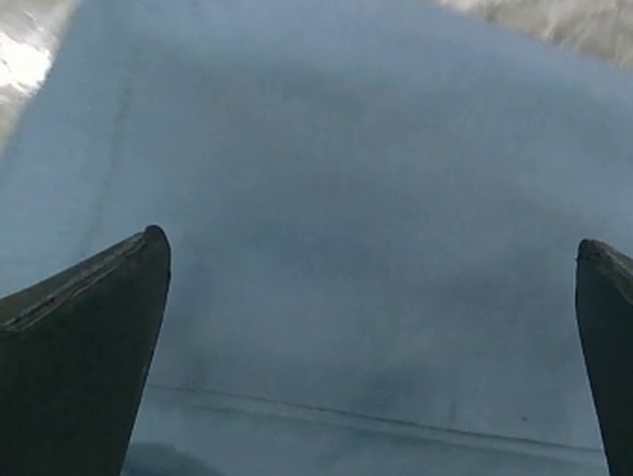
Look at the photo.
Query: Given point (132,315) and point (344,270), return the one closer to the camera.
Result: Pretty sure it's point (132,315).
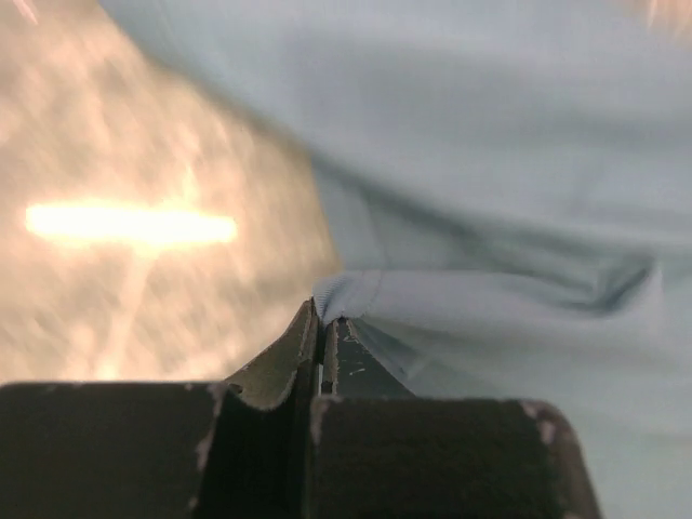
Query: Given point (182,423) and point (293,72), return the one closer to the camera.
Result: Pretty sure it's point (182,423).
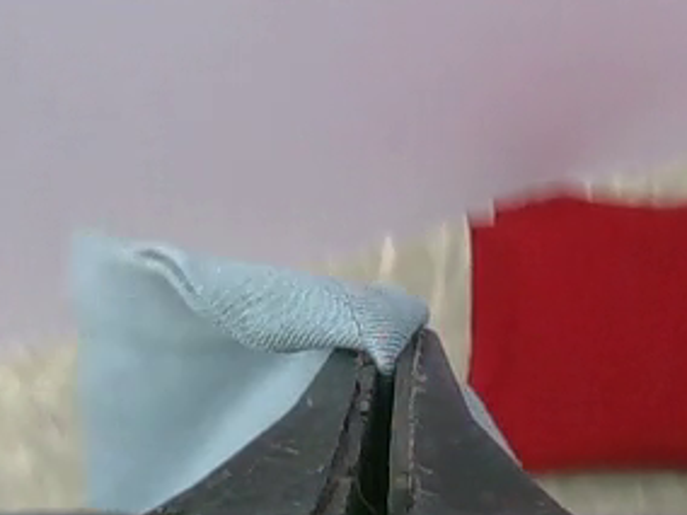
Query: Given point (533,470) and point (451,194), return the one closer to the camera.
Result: Pretty sure it's point (533,470).
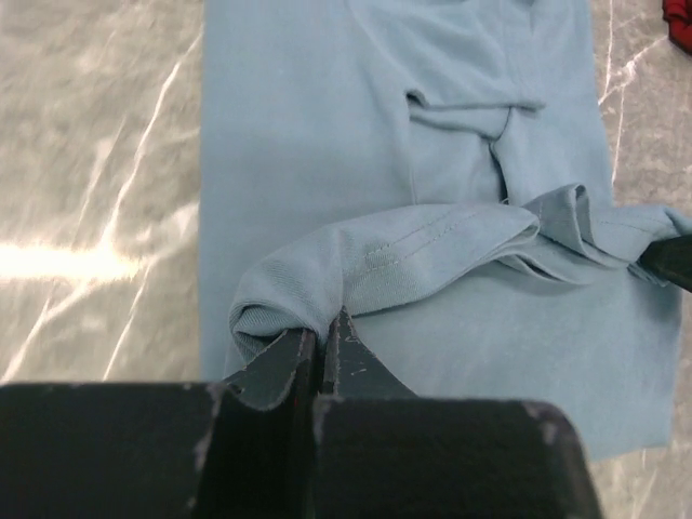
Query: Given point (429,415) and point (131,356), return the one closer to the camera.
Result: Pretty sure it's point (429,415).
